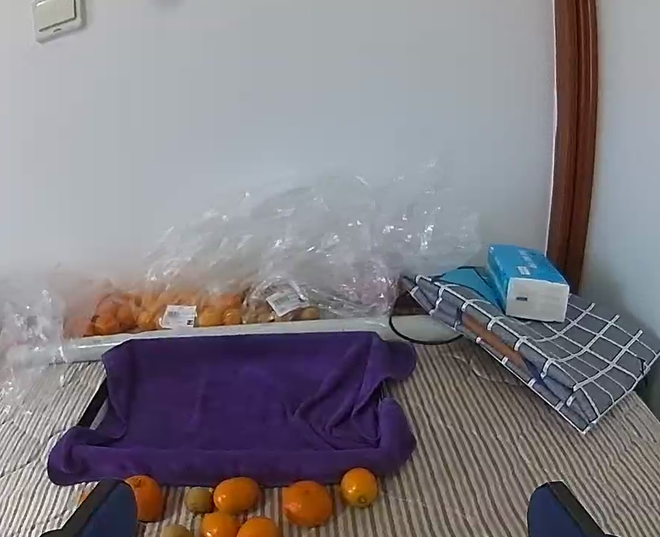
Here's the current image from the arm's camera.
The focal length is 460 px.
Q1. Is point (419, 258) less than 40 cm away from where the picture was taken? (yes/no)
A1. No

Q2. Is point (142, 528) less than 50 cm away from where the picture was taken? (yes/no)
A2. Yes

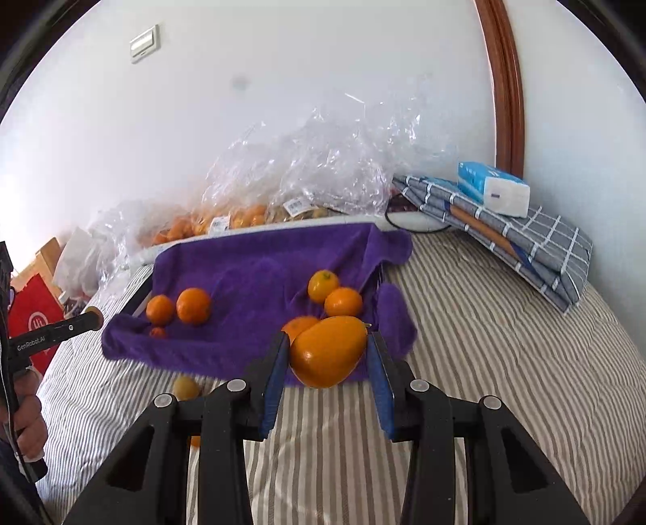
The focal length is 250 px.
Q3. Is point (242, 284) less than 24 cm away from where the picture was taken? (yes/no)
A3. No

Q4. Is point (378, 391) less than 18 cm away from where the picture was taken? (yes/no)
A4. Yes

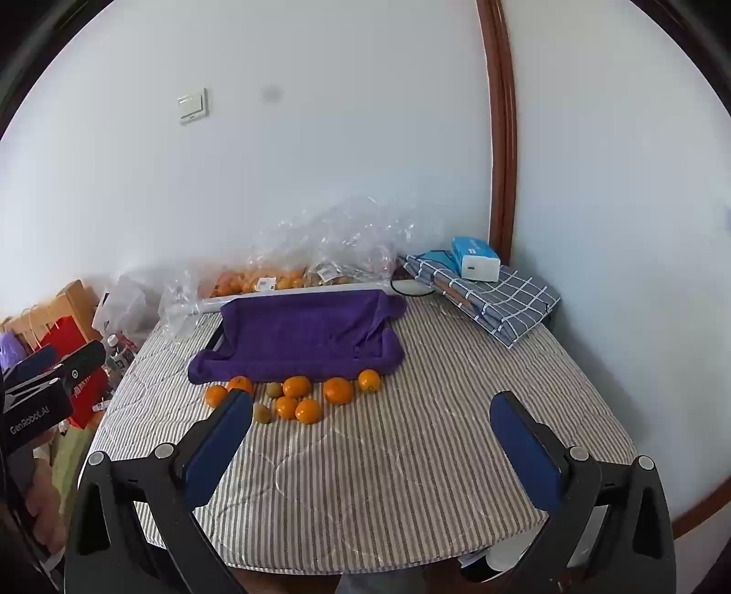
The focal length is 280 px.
Q5. Is point (346, 251) less than 90 cm away from where the picture was taken? (yes/no)
A5. Yes

Q6. Is point (193, 296) less than 100 cm away from where the picture was taken? (yes/no)
A6. Yes

